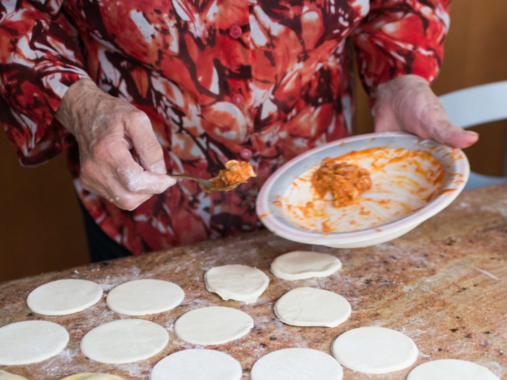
Is the point at (393, 104) more remote from the camera than the point at (149, 15)? Format: JSON Answer: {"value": true}
Is the metal spoon less than 53 in away from where the picture was taken? Format: JSON Answer: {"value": true}
How far would I have to move to get from the round dough disc at (125, 341) to the metal spoon at (207, 183) in a straight line? Use inches. Format: JSON Answer: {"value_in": 8.0}
How far apart, point to point, are the point at (149, 15) and the point at (156, 68)? Use inches. Format: JSON Answer: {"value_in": 2.3}
distance from camera to the round dough disc at (125, 341)? Use inches. Format: JSON Answer: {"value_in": 31.3}
